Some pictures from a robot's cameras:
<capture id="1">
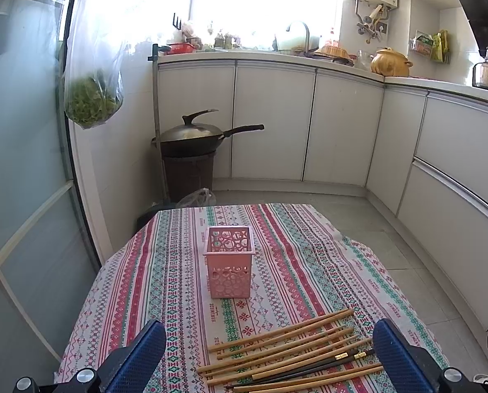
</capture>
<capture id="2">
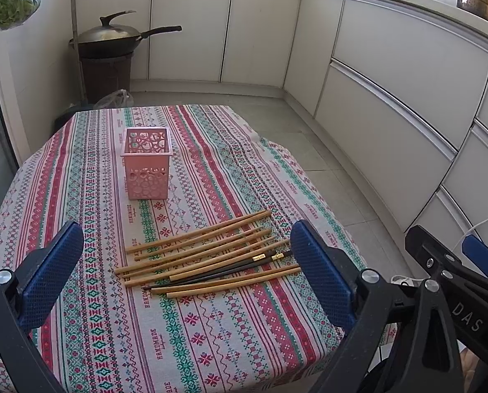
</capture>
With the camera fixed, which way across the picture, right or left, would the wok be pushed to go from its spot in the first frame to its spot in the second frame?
left
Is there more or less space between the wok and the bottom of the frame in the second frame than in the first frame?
more
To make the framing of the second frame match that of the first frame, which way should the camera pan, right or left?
left
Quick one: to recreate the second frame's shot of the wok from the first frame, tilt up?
no
